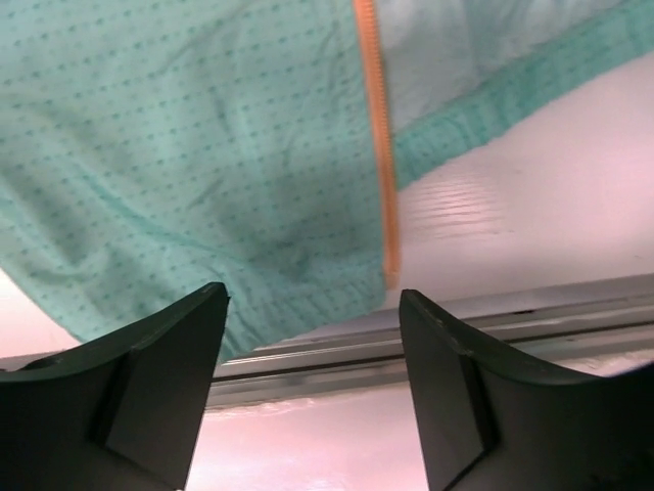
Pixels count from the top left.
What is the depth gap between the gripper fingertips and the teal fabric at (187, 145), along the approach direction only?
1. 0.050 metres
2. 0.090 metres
1. 0.050 metres

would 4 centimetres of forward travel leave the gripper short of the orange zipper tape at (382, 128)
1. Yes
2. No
1. Yes

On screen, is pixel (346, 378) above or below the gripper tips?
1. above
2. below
2. below

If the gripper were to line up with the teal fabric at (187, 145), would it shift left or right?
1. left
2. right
1. left

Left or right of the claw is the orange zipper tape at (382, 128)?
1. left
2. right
2. right

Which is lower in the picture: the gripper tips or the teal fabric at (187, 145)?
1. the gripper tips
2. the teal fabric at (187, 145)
1. the gripper tips

